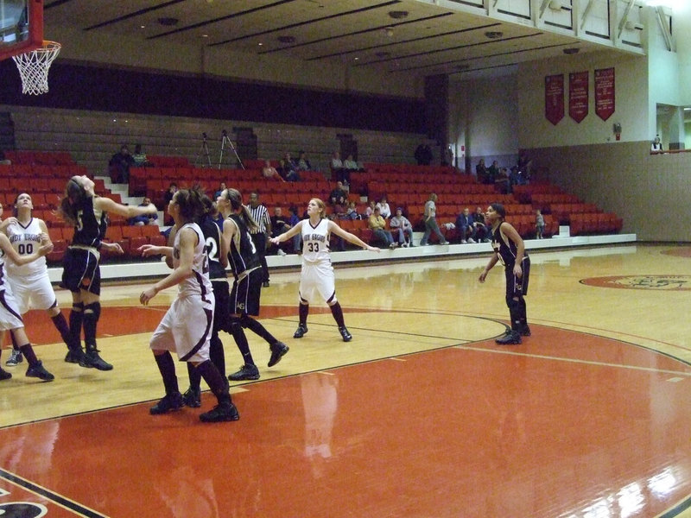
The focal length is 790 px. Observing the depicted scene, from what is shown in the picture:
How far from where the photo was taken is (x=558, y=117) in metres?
30.2

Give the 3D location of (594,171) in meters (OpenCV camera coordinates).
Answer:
(9.35, -3.29, 29.72)

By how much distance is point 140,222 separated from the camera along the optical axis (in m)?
17.9

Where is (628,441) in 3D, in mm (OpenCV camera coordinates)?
(1673, 1080, 4684)

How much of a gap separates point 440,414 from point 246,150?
73.0ft

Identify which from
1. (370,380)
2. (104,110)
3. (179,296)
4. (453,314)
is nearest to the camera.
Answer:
(179,296)

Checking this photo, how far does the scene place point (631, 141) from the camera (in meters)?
28.3

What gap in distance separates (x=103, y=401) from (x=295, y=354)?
88.5 inches

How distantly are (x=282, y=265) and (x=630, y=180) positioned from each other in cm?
1580

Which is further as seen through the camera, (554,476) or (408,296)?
(408,296)

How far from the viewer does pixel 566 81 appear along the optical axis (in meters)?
29.6

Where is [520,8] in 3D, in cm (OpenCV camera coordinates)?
(506, -726, 2292)

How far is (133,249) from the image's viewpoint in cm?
1684

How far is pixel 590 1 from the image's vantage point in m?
25.2

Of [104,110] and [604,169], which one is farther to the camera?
[604,169]

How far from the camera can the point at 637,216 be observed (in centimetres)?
2906

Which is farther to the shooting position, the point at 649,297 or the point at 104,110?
the point at 104,110

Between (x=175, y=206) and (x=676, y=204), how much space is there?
26.2 m

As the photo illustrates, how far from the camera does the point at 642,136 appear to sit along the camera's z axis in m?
28.0

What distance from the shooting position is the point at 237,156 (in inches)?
957

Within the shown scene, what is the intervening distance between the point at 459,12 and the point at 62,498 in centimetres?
1954

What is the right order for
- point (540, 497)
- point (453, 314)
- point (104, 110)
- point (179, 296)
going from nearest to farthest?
point (540, 497) < point (179, 296) < point (453, 314) < point (104, 110)

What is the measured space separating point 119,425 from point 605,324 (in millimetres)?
6106
